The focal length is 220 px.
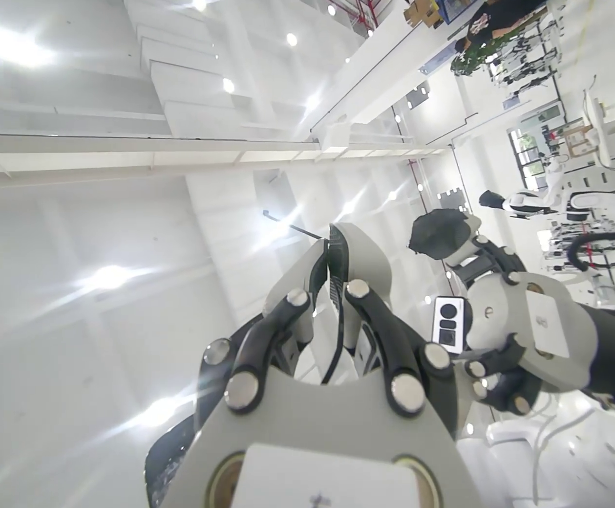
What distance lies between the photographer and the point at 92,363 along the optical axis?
15.825ft

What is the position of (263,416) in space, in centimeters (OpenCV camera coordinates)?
(-1.0, 4.0, 5.9)

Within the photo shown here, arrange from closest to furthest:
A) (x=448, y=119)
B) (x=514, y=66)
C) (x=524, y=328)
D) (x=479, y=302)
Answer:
(x=524, y=328), (x=479, y=302), (x=514, y=66), (x=448, y=119)

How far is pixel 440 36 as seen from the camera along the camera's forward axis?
3.664m

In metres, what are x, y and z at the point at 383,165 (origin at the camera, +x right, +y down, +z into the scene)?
(3.187, -3.736, 8.535)

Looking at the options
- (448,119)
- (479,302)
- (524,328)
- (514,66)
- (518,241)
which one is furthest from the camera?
(448,119)

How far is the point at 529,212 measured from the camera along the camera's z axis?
6.503 feet

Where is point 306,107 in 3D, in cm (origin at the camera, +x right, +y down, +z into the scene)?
(-1.3, -496.1, 697.5)

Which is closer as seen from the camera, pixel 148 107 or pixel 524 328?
pixel 524 328

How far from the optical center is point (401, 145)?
25.697ft

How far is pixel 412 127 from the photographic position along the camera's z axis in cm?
869.2

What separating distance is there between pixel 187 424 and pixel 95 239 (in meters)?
6.006

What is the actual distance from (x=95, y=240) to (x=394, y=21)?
25.870 feet

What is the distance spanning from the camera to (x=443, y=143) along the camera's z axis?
7.982 metres

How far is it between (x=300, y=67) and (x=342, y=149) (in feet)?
10.582

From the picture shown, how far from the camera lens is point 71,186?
15.616 feet

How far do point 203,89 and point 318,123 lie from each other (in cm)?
325.5

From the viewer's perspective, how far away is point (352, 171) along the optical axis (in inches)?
307.51

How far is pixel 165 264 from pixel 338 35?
32.513 feet

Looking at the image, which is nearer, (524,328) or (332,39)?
(524,328)

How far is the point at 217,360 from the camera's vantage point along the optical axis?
3.02 inches

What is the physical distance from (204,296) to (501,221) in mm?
9207

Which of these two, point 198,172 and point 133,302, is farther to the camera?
point 198,172
